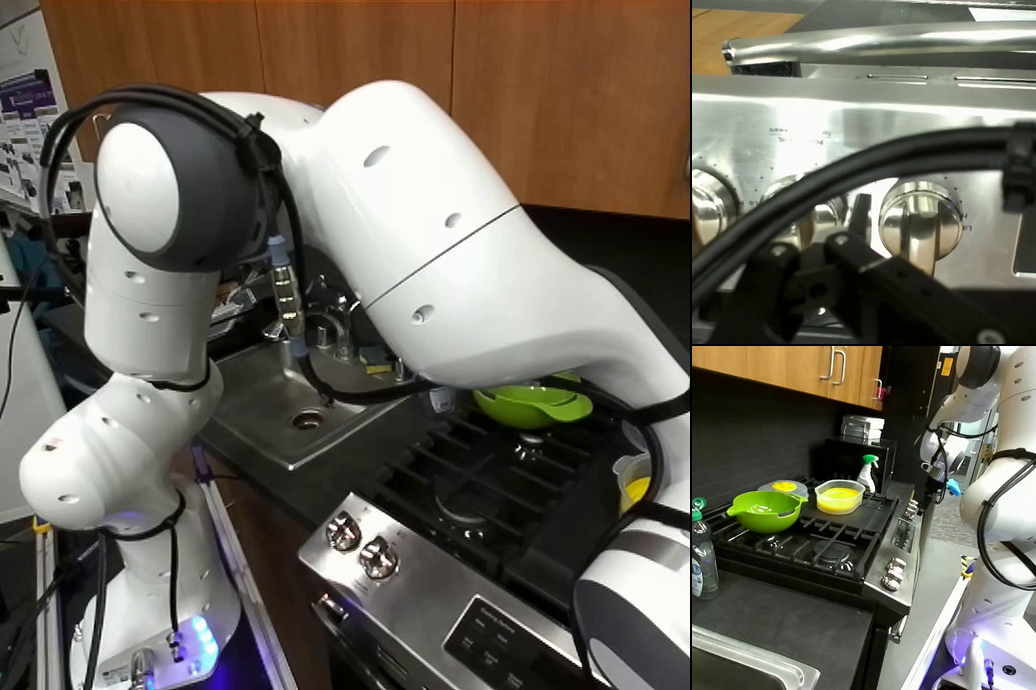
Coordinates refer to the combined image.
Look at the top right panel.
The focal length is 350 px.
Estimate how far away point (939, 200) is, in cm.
19.8
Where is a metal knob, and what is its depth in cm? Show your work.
Position in the image: (921, 224)
Edges: (883, 201), (958, 243)
Apparent size = √((958 − 883)² + (243 − 201)²) = 86 px
Physical size ≈ 5.1 cm
Distance from the camera = focal length × physical size ÷ apparent size = 350 × 5.1 ÷ 86 = 20.8 cm
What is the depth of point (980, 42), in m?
0.281
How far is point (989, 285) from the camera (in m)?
0.235
